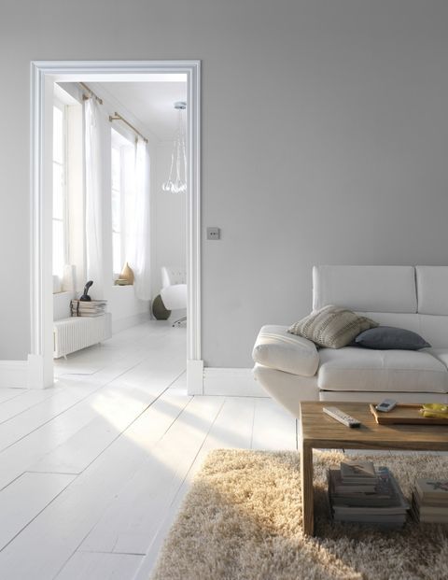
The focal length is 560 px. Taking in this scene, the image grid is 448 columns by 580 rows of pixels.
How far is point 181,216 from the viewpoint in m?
9.19

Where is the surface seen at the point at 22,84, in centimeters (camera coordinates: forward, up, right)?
(398, 146, -143)

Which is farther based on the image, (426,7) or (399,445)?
(426,7)

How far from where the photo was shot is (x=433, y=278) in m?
3.47

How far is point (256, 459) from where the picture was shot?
97.5 inches

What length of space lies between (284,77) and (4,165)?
207cm

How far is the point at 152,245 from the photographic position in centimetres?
900

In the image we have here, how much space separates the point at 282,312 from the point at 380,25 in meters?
2.03

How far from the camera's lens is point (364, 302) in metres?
3.46

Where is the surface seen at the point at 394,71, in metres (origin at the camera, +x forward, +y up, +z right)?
(3.75, 1.46, 1.14)

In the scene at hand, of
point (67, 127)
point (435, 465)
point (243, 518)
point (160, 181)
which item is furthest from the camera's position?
point (160, 181)

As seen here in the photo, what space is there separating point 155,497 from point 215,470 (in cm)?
32

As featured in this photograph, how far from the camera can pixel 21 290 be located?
4031 mm

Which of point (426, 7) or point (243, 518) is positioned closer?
point (243, 518)

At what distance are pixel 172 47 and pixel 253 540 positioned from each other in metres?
3.25

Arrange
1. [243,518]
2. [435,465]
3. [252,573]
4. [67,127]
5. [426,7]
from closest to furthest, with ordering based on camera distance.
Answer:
[252,573]
[243,518]
[435,465]
[426,7]
[67,127]

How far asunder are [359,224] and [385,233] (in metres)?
0.18

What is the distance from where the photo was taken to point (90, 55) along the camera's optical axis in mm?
3893

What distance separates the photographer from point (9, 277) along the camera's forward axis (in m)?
4.04

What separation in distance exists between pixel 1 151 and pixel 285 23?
2.17 m

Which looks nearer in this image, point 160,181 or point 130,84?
point 130,84

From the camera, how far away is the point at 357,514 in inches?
72.2

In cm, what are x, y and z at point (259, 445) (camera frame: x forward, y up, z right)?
(275, -76, 18)
